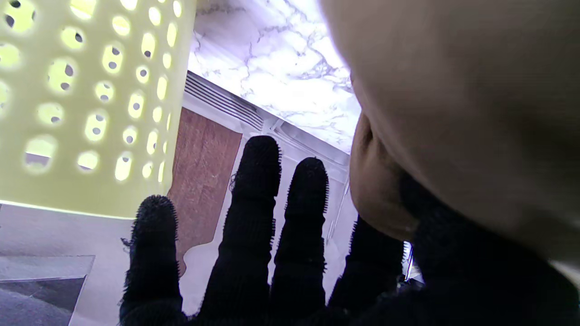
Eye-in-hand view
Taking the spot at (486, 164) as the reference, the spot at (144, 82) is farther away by 0.080 m.
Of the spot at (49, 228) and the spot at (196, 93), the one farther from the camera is the spot at (196, 93).
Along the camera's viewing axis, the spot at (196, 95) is 0.449 m out.
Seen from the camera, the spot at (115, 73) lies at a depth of 0.125 m.
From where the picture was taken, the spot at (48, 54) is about 0.104 m away.
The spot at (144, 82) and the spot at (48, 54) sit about 0.043 m from each other.
